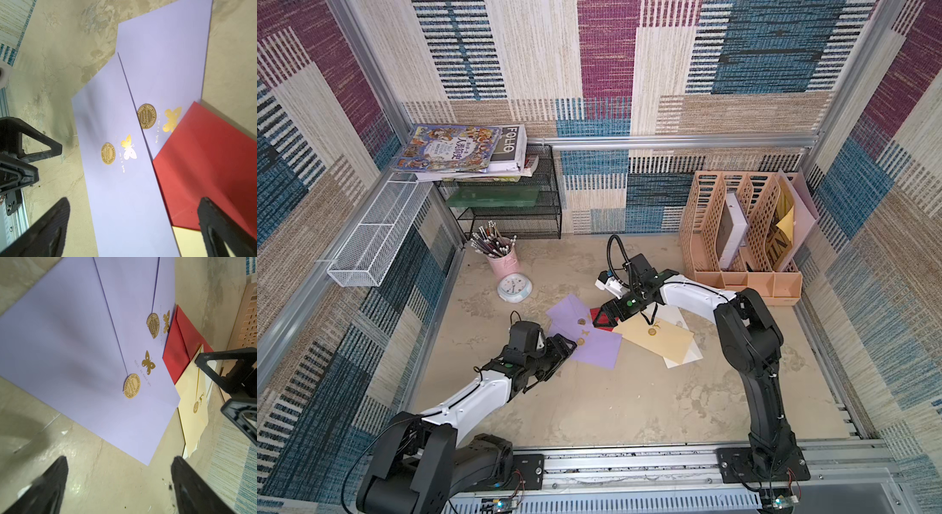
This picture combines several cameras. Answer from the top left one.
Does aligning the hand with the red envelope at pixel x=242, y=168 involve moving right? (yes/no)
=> Yes
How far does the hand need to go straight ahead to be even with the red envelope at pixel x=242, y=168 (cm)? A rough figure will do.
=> About 2 centimetres.
